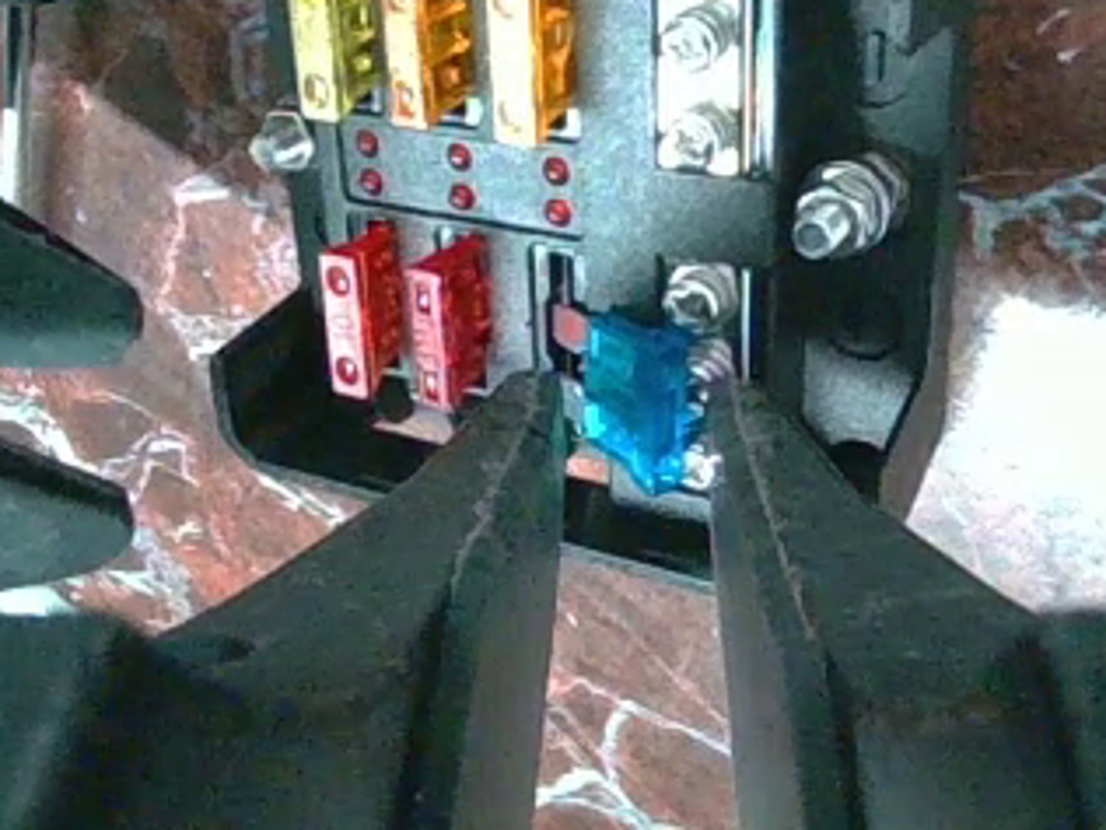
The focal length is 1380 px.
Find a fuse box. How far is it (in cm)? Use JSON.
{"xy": [614, 64], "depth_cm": 14.0}
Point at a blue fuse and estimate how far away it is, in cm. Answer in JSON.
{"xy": [645, 415], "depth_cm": 15.0}
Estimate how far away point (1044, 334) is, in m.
0.161
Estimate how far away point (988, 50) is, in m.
0.151
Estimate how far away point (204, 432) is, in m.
0.230
